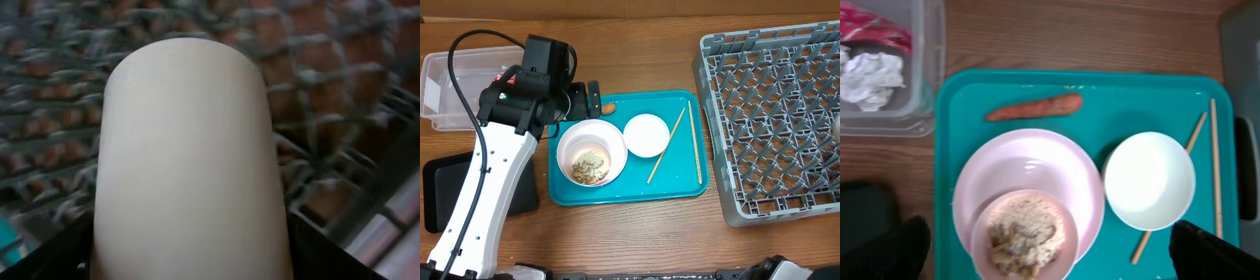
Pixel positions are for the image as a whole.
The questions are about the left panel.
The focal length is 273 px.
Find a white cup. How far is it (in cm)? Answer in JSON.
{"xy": [187, 163], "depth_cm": 7.5}
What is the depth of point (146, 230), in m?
0.070
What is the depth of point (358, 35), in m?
0.248
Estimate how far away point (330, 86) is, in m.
0.258
